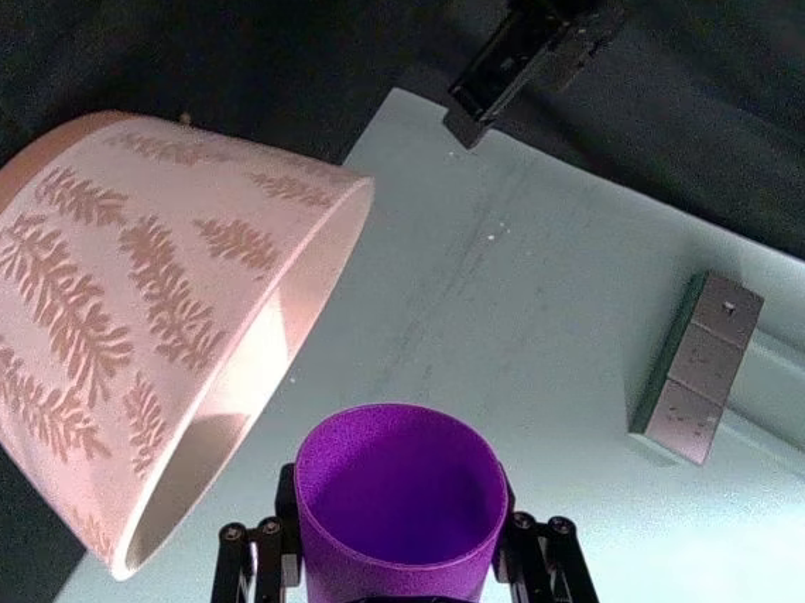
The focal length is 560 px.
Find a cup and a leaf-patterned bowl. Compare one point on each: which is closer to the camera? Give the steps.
Cup: pixel (398, 504), depth ≈ 16.4 cm
Leaf-patterned bowl: pixel (115, 293), depth ≈ 12.0 cm
Comparison: 12.0 < 16.4
Answer: leaf-patterned bowl
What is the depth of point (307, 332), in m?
0.24
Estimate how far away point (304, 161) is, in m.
0.15
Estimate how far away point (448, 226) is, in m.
0.82
